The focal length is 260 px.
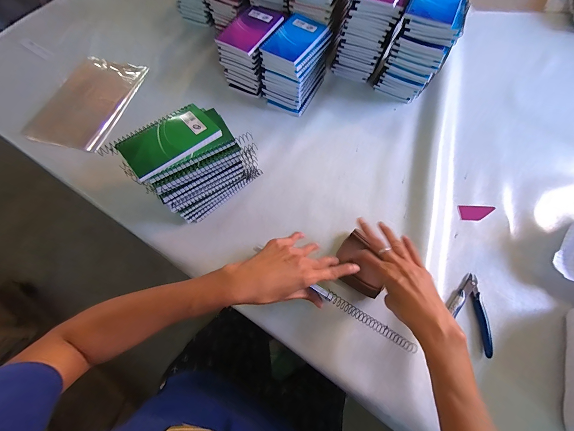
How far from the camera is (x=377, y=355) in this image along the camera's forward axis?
14.71 inches

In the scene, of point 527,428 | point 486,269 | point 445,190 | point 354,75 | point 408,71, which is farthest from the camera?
point 354,75

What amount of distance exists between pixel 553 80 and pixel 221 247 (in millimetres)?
841

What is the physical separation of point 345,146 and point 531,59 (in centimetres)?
55.4

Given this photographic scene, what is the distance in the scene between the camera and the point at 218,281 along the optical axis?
0.304m

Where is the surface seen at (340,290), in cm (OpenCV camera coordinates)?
(8.6, 11.9, 41.1)

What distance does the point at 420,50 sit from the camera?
1.582ft

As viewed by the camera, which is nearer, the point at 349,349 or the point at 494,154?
the point at 349,349

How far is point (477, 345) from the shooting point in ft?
1.252

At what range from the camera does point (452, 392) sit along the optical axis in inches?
10.59

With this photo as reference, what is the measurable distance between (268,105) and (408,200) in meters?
0.370

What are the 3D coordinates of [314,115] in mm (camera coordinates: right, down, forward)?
(62, -224, 574)

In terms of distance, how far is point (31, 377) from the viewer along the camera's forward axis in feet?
0.761

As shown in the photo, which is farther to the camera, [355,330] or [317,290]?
[355,330]

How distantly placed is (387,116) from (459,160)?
17.3cm

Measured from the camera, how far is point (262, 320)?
38.2cm

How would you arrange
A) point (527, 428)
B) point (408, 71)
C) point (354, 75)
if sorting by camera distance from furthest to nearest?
point (354, 75) > point (408, 71) > point (527, 428)

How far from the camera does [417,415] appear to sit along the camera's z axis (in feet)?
1.117

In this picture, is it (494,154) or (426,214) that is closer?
(426,214)

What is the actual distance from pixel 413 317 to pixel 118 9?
1.007 metres

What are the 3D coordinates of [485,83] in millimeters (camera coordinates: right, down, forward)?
(459, -305, 594)

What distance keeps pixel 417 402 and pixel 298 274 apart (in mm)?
244

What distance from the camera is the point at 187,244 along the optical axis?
46.5 centimetres
